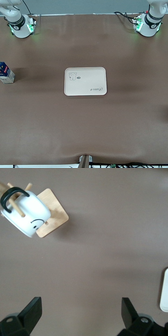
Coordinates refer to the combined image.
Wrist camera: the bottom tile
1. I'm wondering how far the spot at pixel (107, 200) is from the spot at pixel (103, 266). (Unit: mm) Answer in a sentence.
The straight-line distance between the spot at pixel (103, 266) and the spot at pixel (107, 200) is 299 mm.
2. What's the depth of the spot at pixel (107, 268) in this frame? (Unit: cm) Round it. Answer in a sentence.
In this image, the depth of the spot at pixel (107, 268) is roughly 63 cm.
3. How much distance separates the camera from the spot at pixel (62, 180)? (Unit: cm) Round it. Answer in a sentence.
Measured from the camera, the spot at pixel (62, 180) is 60 cm away.
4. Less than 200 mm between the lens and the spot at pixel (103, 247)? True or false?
False.
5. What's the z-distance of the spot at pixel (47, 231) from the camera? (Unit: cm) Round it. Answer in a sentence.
The spot at pixel (47, 231) has a depth from the camera of 62 cm.
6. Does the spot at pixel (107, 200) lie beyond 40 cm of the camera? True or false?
True.
